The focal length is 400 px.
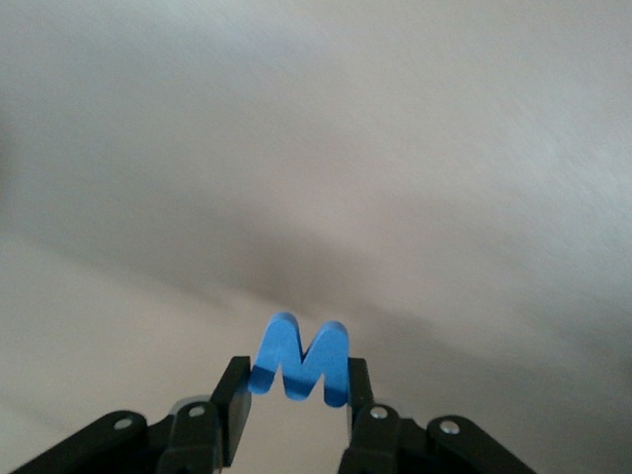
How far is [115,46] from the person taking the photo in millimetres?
194

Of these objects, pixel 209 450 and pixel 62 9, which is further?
pixel 62 9

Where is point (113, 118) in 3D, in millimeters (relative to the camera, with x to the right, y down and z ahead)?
(-103, -60, 205)

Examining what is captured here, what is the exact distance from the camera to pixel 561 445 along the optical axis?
0.705 ft

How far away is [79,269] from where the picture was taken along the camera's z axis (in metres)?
0.23

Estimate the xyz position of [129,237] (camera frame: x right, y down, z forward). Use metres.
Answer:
(-0.103, 0.000, 0.222)

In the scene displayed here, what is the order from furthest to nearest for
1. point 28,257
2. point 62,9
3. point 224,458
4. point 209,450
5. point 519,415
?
point 28,257, point 519,415, point 62,9, point 224,458, point 209,450

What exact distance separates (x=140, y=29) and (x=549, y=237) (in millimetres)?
218

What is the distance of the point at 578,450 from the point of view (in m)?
0.21

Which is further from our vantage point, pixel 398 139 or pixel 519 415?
pixel 519 415

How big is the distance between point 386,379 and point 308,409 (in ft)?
0.17

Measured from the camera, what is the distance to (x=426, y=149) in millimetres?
184

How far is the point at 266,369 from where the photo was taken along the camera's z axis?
142 mm

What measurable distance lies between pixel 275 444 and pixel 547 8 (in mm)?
268

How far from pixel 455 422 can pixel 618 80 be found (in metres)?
0.16

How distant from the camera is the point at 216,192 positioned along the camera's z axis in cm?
20.6

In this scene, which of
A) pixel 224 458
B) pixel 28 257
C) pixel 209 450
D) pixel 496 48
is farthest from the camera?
pixel 28 257

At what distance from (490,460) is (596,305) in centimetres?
13.7

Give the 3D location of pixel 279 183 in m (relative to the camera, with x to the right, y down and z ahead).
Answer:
(-0.018, -0.027, 0.200)

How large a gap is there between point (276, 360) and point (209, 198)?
0.10 metres

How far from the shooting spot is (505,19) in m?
0.17

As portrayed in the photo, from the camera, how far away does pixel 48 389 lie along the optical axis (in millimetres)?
265

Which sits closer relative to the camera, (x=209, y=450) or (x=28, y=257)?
(x=209, y=450)
